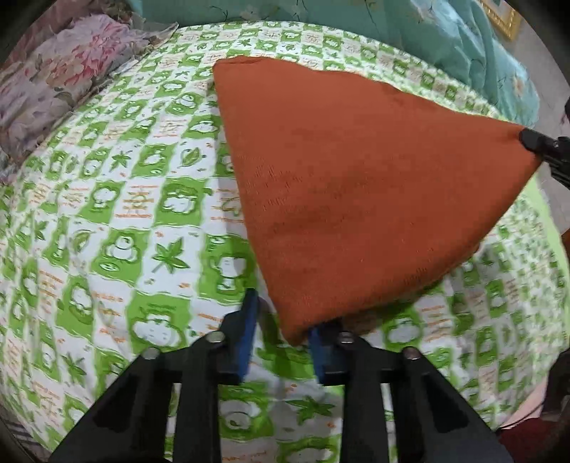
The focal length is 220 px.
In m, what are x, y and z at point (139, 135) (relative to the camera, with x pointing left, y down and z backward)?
(0.150, -0.111, -0.179)

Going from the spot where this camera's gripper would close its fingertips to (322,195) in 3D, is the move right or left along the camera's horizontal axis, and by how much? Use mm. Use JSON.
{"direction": "right", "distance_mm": 23}

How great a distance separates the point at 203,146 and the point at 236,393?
195 millimetres

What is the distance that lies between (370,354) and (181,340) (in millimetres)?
92

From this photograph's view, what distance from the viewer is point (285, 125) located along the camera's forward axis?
14.8cm

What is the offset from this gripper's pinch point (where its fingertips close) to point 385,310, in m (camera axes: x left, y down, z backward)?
(-0.075, 0.015, -0.007)

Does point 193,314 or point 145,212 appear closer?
point 193,314

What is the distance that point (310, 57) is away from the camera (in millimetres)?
277

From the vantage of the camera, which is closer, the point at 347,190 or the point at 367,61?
the point at 347,190

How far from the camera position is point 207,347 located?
72mm

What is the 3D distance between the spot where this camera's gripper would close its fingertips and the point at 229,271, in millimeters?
36

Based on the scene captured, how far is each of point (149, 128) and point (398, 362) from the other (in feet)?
0.916

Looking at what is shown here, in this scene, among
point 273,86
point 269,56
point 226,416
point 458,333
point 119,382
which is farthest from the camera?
point 269,56

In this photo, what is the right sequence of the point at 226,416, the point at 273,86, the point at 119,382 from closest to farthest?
the point at 119,382 < the point at 226,416 < the point at 273,86

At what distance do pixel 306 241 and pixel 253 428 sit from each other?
11.3cm

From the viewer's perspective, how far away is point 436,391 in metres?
0.046

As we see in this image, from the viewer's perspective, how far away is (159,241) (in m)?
0.137

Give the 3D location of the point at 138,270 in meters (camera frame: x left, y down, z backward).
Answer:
(0.094, 0.020, -0.123)

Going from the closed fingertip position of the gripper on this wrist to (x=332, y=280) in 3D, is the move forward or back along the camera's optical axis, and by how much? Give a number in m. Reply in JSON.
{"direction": "back", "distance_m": 0.033}

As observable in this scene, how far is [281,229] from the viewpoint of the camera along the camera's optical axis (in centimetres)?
11.6

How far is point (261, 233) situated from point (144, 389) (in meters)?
0.092

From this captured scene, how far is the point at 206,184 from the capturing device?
16.4cm

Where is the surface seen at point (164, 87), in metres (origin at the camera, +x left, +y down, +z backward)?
(0.164, -0.215, -0.223)

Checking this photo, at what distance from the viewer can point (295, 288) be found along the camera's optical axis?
0.329 ft

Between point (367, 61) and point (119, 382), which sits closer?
point (119, 382)

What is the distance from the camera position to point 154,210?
14.7 cm

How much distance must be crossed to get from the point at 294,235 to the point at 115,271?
4.67 inches
